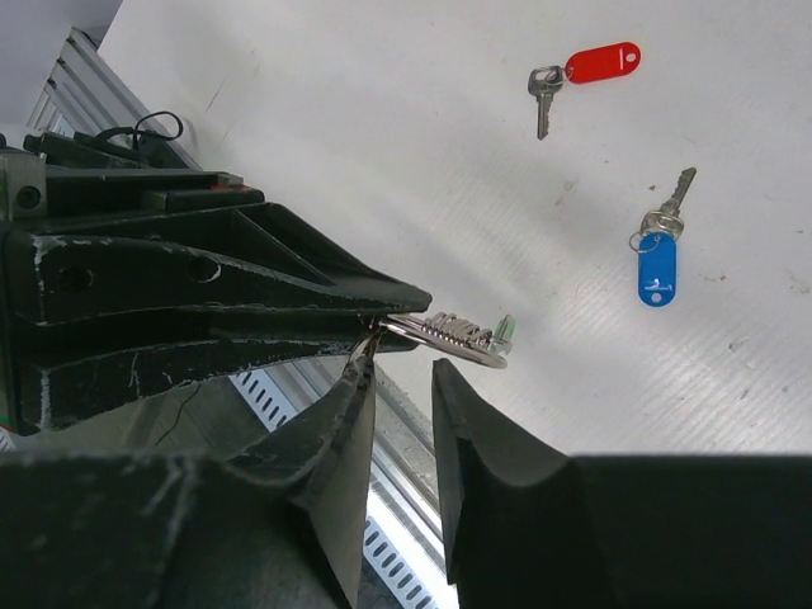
Prompt: In this wrist-cam shot, is the blue-tagged key seen at [661, 229] on the left or the right side of the fingers?
Response: Right, I think.

Prompt: In this wrist-cam shot, is the red key seen at [615, 60] on the left or the right side of the fingers?
Response: Right, I think.

Prompt: Compute the depth of the red key seen at [615, 60] in camera coordinates. Give it in centimetres.
Response: I'd say 33.7 cm.

Prompt: Depth to the blue-tagged key seen at [661, 229], please. Give it in centimetres.
Response: Its depth is about 32.1 cm.

